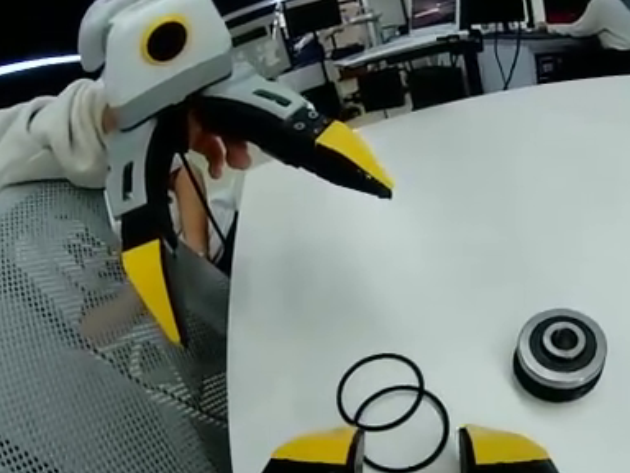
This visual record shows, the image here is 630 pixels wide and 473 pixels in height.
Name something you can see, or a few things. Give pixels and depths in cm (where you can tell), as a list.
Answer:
- dark metal wheel (560, 355): 10.8 cm
- grey mesh chair (38, 404)

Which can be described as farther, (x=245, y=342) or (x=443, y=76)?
(x=443, y=76)

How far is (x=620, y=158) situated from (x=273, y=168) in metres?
0.453

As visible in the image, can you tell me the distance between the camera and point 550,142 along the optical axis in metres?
0.312

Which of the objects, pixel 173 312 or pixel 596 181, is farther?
pixel 596 181

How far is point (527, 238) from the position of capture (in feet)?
0.661

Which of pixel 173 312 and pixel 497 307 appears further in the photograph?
pixel 497 307

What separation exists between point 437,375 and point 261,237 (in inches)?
8.88

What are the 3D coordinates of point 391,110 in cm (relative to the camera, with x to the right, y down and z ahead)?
(72.6, -129.6, 334.5)

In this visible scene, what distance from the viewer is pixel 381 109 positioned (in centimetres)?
340.5

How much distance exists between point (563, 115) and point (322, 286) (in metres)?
0.409

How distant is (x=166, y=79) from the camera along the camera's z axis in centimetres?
16.7

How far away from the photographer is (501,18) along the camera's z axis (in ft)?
6.380

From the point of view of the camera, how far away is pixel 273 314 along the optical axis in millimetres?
233

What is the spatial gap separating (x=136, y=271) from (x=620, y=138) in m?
0.462

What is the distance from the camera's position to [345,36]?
12.554ft

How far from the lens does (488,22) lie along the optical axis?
6.455 ft

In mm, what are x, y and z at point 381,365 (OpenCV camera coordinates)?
(32, 66, 167)
